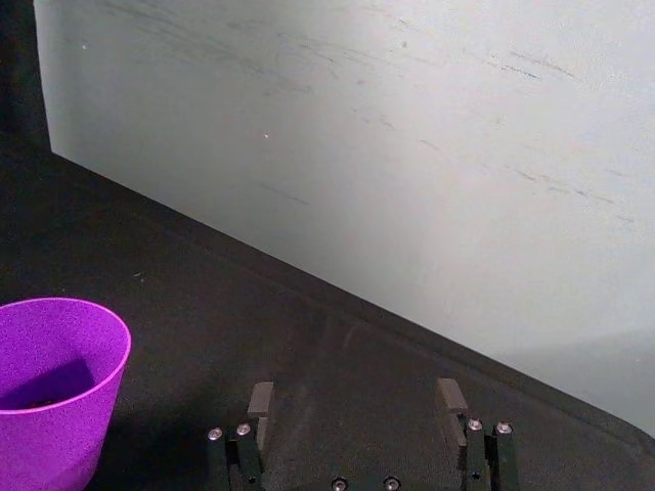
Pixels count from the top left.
Check which of the point at (640, 170) and the cup at pixel (56, 384) is farther from the camera. Answer: the point at (640, 170)
Check which of the point at (96, 214) and the point at (154, 107) is farther from the camera. Answer: the point at (154, 107)
Check which of the point at (468, 71) and the point at (364, 224) is farther from the camera. Answer: the point at (364, 224)
Check which of the point at (159, 420) and the point at (453, 133) is farther from the camera. Answer: the point at (453, 133)
Length of the straight line joining the point at (364, 224) and the point at (154, 107)? A rough figure will do. Answer: 18 inches
Now find how far the point at (468, 71) is from the cup at pixel (56, 384). A rough figure will do. Answer: 24 inches
